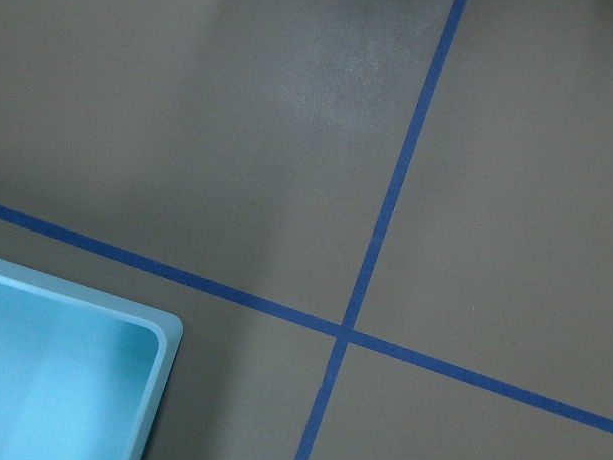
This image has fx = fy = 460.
Can you tell how far the surface at column 253, row 254 is from the camera? Roughly is fine. about 366 mm
What is the direct line distance between the surface at column 279, row 224 and the surface at column 446, row 417? Roughly is fine. about 202 mm
What distance is the surface at column 118, row 407 from the camera at? Roughly is fine. about 352 mm
distance camera the surface at column 279, row 224
Roughly is fine. about 369 mm
Tell me the distance from the camera to the surface at column 396, row 12. Roughly is fine. about 387 mm
What's the z-distance of the surface at column 99, row 151 from the camera? Roughly is fine. about 364 mm
